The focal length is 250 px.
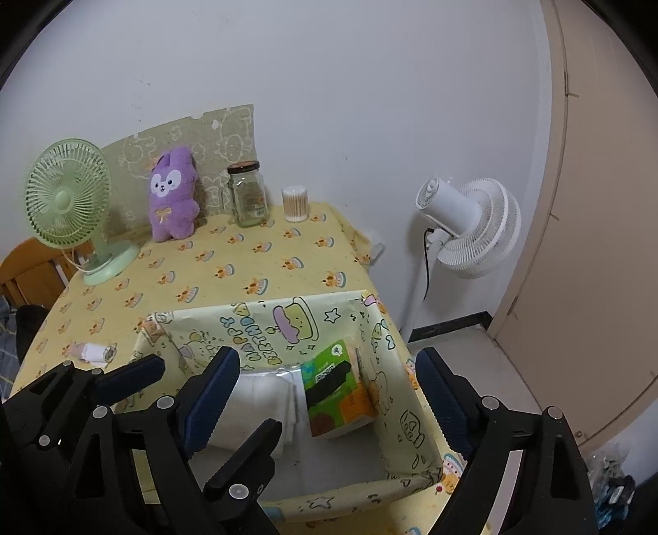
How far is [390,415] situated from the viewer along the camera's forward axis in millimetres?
146

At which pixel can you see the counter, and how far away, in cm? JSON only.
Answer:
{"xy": [230, 264], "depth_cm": 42.1}

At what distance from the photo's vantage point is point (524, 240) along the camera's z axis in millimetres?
845

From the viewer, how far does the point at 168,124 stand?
441 millimetres

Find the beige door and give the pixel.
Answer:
(596, 206)

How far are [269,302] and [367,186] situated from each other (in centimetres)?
56.0

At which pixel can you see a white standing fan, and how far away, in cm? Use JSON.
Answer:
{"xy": [469, 226], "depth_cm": 54.9}

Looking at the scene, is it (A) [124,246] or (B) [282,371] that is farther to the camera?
(A) [124,246]

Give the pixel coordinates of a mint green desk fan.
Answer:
[70, 206]

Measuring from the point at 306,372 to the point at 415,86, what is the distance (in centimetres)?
70.7

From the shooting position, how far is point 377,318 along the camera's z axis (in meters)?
0.18

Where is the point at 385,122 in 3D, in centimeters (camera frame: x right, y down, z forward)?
(15.2, -41.4, 55.1)

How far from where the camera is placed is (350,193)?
2.158 feet

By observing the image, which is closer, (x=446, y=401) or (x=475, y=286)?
(x=446, y=401)

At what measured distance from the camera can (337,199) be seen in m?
0.66

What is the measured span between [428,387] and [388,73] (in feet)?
2.27

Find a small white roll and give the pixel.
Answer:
[93,352]

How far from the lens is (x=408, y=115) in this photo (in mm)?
545

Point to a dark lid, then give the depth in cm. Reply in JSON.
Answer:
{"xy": [243, 166], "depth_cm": 46.2}

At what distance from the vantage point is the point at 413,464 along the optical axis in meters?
0.11

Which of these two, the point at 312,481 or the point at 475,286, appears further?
the point at 475,286

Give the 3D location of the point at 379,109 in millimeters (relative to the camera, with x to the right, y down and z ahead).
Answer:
(133, -439, 528)

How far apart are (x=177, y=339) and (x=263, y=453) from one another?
152 mm
